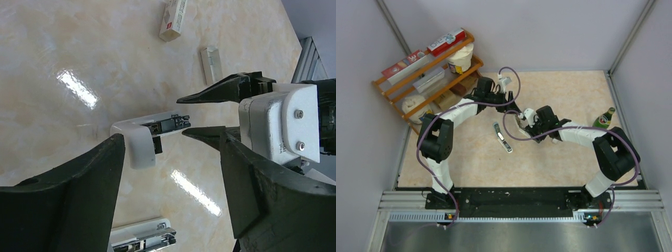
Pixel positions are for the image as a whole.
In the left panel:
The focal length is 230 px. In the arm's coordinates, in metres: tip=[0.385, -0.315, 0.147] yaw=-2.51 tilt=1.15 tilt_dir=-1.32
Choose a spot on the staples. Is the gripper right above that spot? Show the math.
Staples: pixel (173, 18)
Where the gripper would land: (151, 139)
Gap right in the image ≈ 0.079 m
Gap up in the image ≈ 0.150 m
Image right, in the arm's axes = (cos(yaw), sin(yaw)) = (cos(-2.51), sin(-2.51)) = (-0.807, -0.590)
Image up, in the arm's axes = (-sin(yaw), cos(yaw)) = (0.590, -0.807)
Move = gap right · image right + gap up · image up = 0.079 · (-0.807, -0.590) + 0.150 · (0.590, -0.807) = (0.025, -0.168) m
New position = tip + move = (0.385, -0.315) + (0.025, -0.168) = (0.410, -0.483) m
Length of the move = √(0.025² + (-0.168)²) = 0.170 m
Lined up (within 0.02 m)? 0.170 ≥ 0.02, so no
